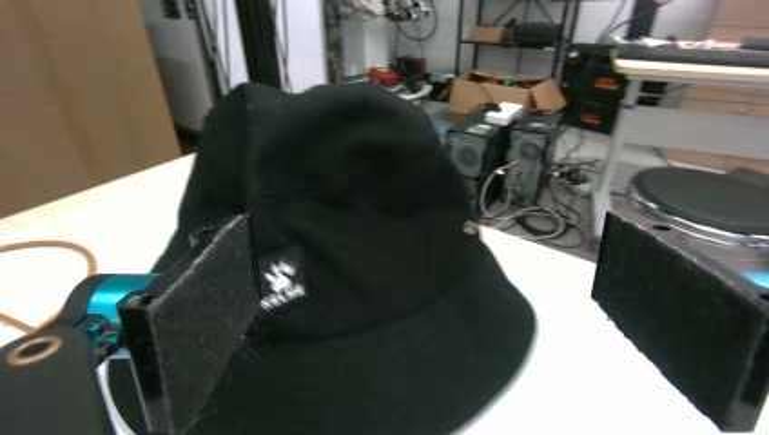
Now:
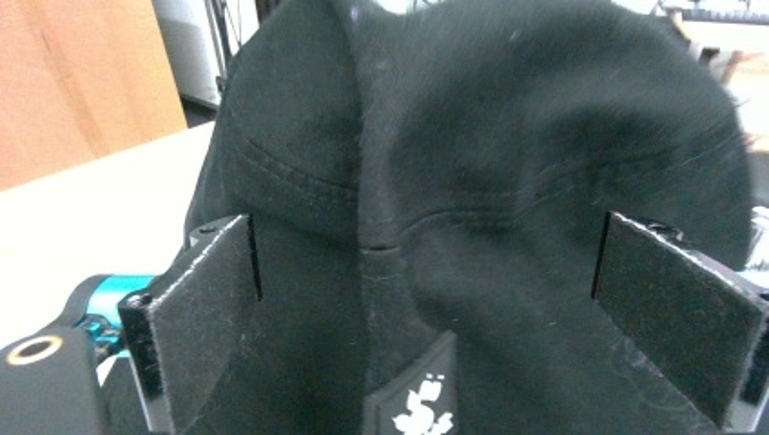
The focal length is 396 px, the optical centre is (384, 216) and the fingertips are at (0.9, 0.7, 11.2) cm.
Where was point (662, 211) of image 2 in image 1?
[418, 189]
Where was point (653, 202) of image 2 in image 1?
[412, 185]
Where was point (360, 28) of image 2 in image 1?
[252, 112]
